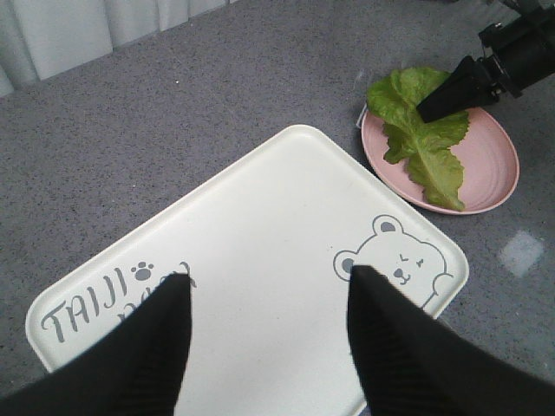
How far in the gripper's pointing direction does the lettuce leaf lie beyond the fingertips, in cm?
Something like 39.1 centimetres.
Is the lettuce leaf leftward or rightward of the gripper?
Right!
